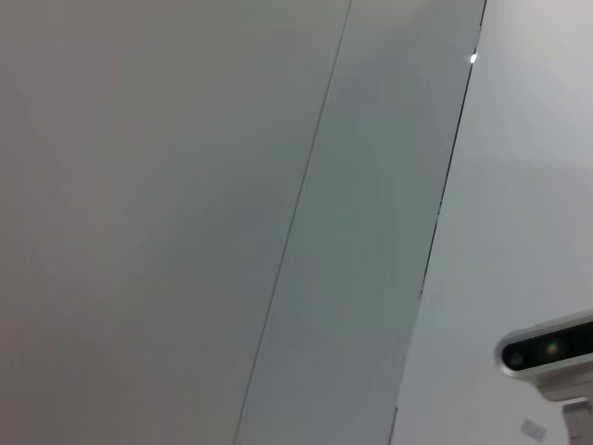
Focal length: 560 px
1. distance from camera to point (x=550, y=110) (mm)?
888mm.
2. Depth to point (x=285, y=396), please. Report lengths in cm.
62.1cm.
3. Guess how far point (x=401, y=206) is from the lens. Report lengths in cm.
80.3cm.
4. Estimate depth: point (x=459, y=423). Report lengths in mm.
835mm.
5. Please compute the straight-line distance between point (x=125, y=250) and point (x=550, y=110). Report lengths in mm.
731mm.
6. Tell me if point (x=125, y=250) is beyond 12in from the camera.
Yes.
